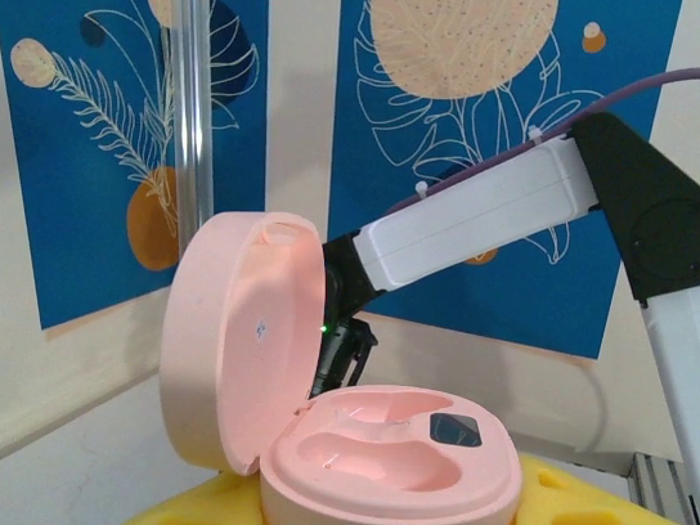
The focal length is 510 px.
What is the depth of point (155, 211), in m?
0.776
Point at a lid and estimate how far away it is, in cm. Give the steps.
Location: (246, 303)
Opposite edges: (227, 470), (255, 212)
Apparent size = √((255 - 227)² + (470 - 212)²) = 260 px
Actual size ≈ 3.7 cm
Distance from the camera = focal length · actual size / apparent size = 510 · 3.7 / 260 = 7.3 cm
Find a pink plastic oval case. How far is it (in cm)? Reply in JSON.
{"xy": [431, 457], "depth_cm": 7.4}
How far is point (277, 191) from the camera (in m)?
0.796
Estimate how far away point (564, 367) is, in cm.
71.3
